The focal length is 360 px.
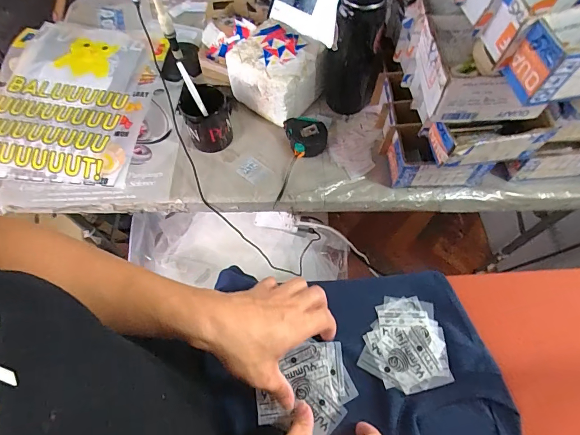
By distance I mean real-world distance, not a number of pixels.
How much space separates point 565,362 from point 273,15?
74.6 centimetres

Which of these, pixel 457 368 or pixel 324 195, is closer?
pixel 457 368

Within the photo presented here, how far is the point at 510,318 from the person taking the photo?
1.377ft

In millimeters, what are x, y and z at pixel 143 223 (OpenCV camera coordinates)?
(-374, 16, 926)

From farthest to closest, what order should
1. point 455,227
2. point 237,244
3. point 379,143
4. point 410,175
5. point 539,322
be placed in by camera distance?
point 455,227
point 237,244
point 379,143
point 410,175
point 539,322

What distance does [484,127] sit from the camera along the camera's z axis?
1.894 feet

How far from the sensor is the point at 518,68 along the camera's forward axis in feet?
1.349

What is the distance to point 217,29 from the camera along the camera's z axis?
0.788 m

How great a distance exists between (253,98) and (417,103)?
318mm

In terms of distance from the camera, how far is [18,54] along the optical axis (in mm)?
807

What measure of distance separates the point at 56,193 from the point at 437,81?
0.665m

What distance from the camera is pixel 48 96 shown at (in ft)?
2.381

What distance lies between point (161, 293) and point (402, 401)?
26.7 centimetres

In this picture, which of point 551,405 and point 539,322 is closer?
point 551,405

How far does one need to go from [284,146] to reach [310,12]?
0.862 feet

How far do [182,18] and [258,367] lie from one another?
0.922 meters

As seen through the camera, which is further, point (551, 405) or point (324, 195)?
point (324, 195)

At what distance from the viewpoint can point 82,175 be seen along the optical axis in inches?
26.23

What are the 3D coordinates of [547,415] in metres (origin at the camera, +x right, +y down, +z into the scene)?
(0.268, 0.206, 0.376)

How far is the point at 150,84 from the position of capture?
0.774 metres

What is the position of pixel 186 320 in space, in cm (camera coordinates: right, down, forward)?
(-8.8, 8.8, 30.9)

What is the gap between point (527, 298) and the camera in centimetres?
42.8

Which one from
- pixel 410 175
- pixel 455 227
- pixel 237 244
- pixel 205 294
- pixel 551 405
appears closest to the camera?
pixel 205 294
